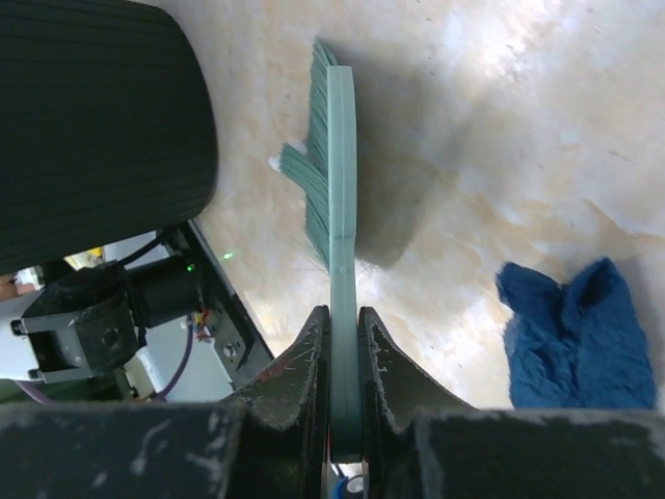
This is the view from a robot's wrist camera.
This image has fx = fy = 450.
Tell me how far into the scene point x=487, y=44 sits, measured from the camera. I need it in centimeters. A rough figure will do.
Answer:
16 cm
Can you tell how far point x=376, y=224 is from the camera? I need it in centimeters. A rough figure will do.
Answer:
24 cm
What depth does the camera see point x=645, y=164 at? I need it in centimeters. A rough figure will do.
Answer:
13 cm
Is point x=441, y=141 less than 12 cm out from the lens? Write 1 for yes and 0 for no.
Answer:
0
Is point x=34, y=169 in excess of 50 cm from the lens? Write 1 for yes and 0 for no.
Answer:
0
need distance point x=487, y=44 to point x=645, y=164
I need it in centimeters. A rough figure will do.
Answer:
7 cm
